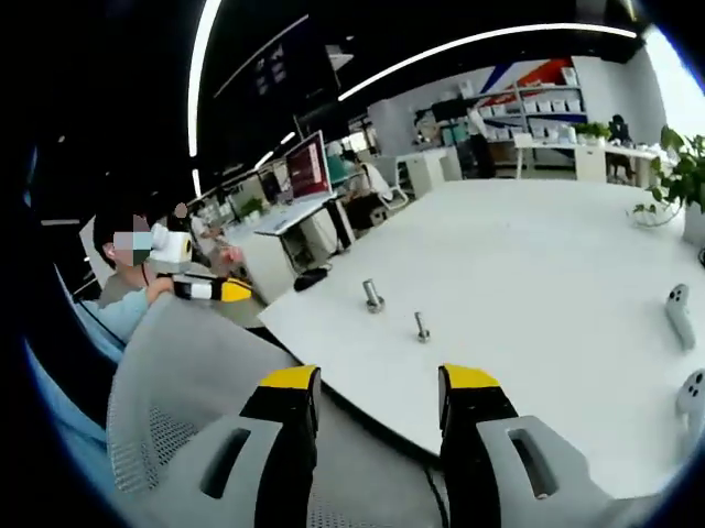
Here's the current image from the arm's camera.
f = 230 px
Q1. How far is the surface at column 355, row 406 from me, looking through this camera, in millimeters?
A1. 288 mm.

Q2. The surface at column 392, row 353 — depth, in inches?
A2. 13.9 in.

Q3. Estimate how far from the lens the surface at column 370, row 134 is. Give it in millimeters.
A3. 5357 mm.

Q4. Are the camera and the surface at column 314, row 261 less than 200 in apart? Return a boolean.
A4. True

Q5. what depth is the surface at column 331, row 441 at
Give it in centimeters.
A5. 24.1 cm.

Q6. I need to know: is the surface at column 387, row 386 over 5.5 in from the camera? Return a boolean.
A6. True

